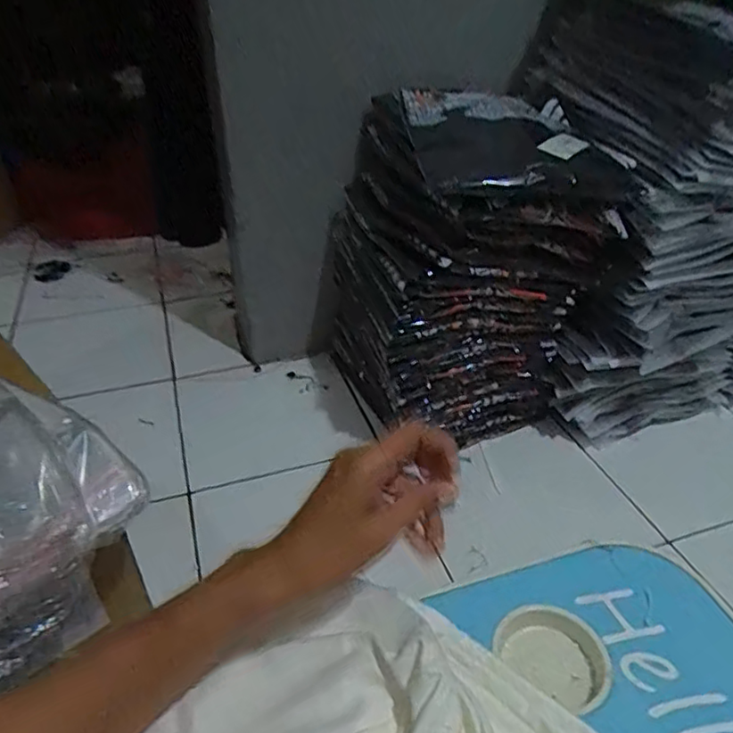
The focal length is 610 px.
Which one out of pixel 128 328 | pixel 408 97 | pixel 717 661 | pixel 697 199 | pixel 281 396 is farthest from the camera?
pixel 128 328

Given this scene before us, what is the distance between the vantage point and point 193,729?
1.147 feet

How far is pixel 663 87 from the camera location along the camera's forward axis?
0.793 m

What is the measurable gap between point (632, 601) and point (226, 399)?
0.837m

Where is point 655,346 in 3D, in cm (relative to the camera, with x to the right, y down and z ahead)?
(41.3, -2.9, 86.7)

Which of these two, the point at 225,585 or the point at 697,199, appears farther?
the point at 697,199

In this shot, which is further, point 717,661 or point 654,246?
point 654,246

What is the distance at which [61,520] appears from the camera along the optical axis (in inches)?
17.67

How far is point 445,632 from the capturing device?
39.9 cm

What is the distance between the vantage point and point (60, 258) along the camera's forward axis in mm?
1477

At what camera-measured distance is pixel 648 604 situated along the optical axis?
450mm

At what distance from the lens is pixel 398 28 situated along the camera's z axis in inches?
40.19

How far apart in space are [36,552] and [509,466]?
2.259 feet

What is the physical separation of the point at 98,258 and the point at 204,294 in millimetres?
354

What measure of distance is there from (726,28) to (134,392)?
3.314ft

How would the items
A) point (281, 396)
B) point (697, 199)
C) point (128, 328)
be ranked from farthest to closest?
point (128, 328) > point (281, 396) > point (697, 199)

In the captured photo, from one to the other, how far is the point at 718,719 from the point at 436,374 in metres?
0.553

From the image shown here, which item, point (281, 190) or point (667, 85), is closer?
point (667, 85)

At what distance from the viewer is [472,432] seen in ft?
3.161

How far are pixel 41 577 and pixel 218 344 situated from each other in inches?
33.02

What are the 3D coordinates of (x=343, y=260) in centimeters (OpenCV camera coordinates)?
(-4.0, -18.4, 105.7)

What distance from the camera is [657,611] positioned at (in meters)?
0.445

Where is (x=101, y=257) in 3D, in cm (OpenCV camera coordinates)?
(-66.6, -27.4, 152.5)
